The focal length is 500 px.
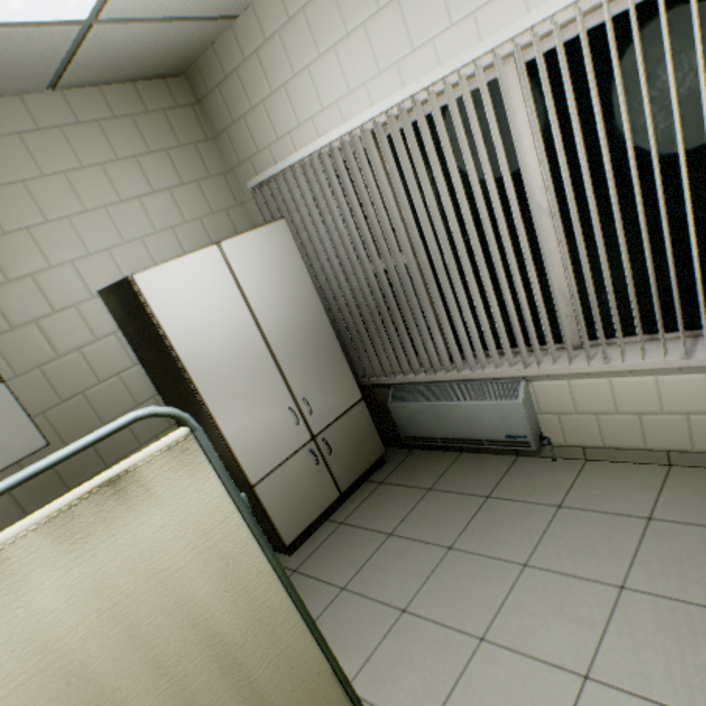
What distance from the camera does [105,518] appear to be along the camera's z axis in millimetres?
1117

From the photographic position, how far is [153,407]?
1.18 m

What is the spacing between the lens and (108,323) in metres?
3.49

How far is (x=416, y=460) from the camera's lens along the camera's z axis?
4056 millimetres

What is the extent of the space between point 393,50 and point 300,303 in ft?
5.38

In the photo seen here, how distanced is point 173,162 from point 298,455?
2331mm

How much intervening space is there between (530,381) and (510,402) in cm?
19

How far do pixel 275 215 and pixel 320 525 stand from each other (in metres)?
2.38

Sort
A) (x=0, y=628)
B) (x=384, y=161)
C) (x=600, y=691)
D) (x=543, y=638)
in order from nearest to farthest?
(x=0, y=628) → (x=600, y=691) → (x=543, y=638) → (x=384, y=161)

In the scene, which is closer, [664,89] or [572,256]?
[664,89]

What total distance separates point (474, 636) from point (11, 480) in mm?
2089

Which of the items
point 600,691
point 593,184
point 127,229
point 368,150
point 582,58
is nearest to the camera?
point 600,691

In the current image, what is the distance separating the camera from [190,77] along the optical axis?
403 cm

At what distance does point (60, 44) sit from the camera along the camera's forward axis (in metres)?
2.93

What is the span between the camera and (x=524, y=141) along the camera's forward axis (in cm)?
276

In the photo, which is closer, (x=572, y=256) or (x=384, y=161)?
(x=572, y=256)

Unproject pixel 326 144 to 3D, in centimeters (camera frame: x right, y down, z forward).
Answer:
(-15, -129, 331)

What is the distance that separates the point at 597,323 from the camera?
268 centimetres

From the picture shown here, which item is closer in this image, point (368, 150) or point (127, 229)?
point (368, 150)

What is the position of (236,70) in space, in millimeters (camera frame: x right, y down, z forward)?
(-780, -1897, 3706)

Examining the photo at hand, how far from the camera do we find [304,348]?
12.2 ft

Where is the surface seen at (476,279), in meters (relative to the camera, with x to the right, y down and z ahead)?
(0.83, -0.48, 3.36)

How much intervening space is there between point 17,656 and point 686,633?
7.50 feet
